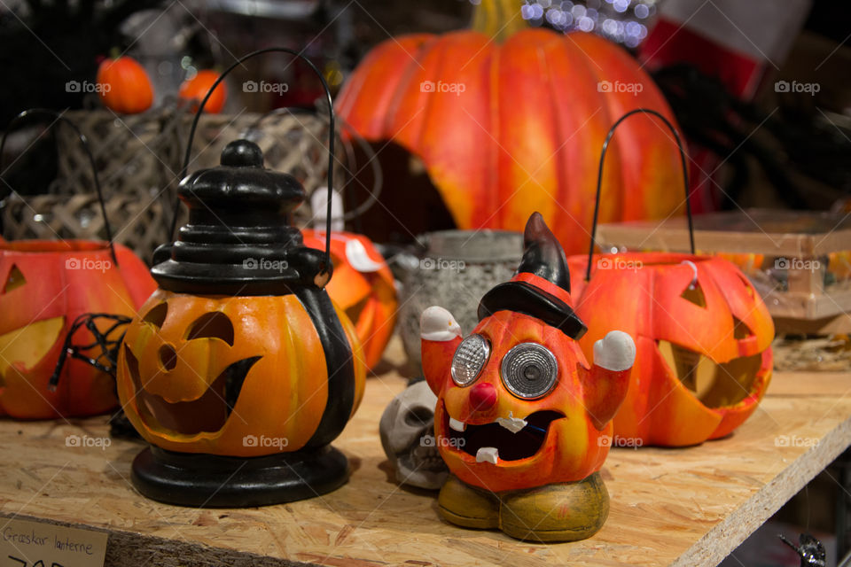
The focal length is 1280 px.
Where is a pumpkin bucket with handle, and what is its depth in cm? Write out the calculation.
Location: (241, 345)
Edges: (234, 505), (255, 51)
Size in pixels = √((255 − 234)² + (505 − 51)²) = 454 px
Actual size ≈ 28.3 cm
Distance = focal length × actual size ÷ size in pixels = 1280 × 28.3 ÷ 454 = 79.8 cm
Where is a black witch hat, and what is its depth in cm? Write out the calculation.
Location: (532, 294)
Edges: (533, 213), (539, 318)
Size in pixels = √((539 − 533)² + (318 − 213)²) = 105 px
Actual size ≈ 6.3 cm
Distance = focal length × actual size ÷ size in pixels = 1280 × 6.3 ÷ 105 = 76.8 cm
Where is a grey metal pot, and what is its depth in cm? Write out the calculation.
Location: (454, 276)
Edges: (399, 322), (519, 232)
Size in pixels = √((519 − 399)² + (322 − 232)²) = 150 px
Actual size ≈ 12.1 cm
Distance = focal length × actual size ÷ size in pixels = 1280 × 12.1 ÷ 150 = 103.3 cm
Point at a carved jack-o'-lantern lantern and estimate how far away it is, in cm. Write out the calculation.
Location: (679, 335)
Edges: (607, 135), (719, 436)
Size in pixels = √((719 − 607)² + (436 − 135)²) = 321 px
Actual size ≈ 22.8 cm
Distance = focal length × actual size ÷ size in pixels = 1280 × 22.8 ÷ 321 = 90.9 cm
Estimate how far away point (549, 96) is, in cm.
127.3
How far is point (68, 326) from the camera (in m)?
0.96
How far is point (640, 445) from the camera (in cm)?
91.5
